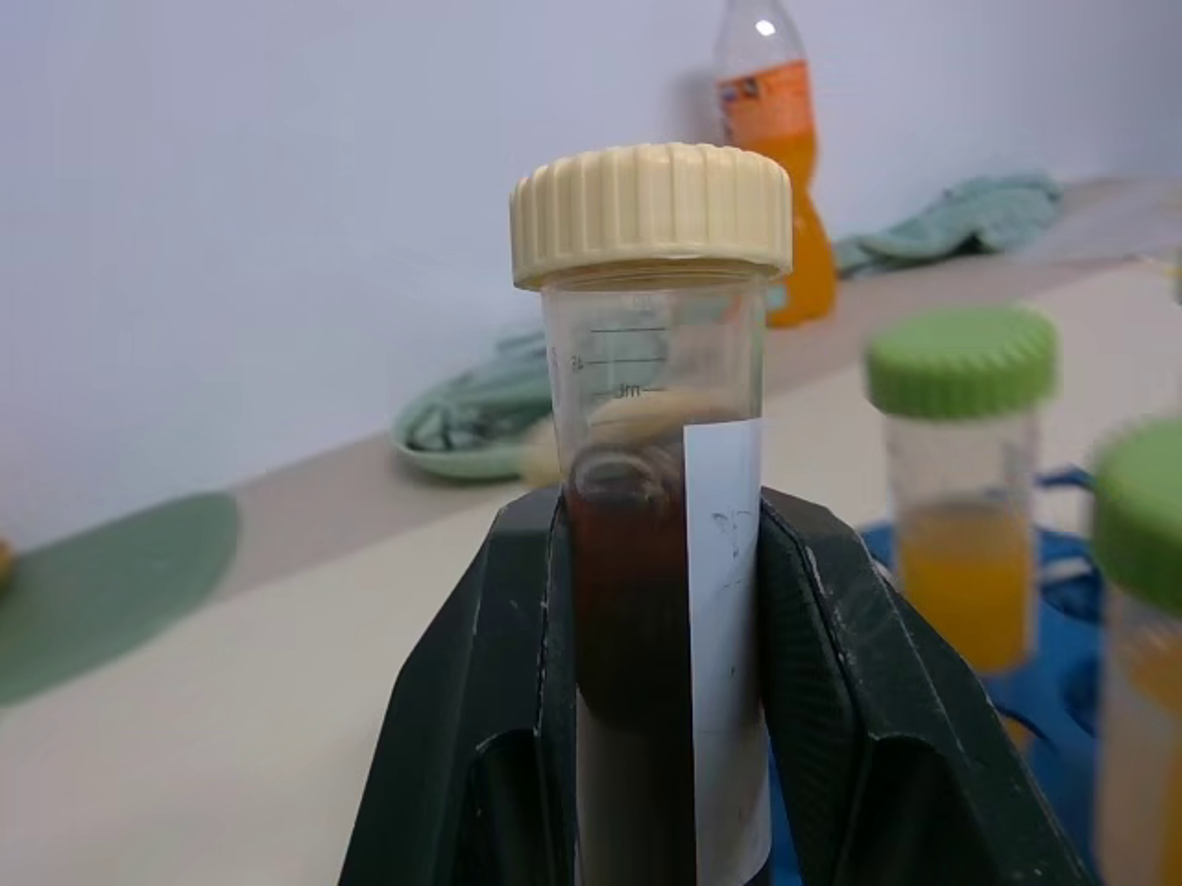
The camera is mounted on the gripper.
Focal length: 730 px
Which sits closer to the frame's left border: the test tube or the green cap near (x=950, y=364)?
the test tube
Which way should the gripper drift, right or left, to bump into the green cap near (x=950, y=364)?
right
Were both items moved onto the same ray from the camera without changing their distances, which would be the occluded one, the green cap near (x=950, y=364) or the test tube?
the green cap
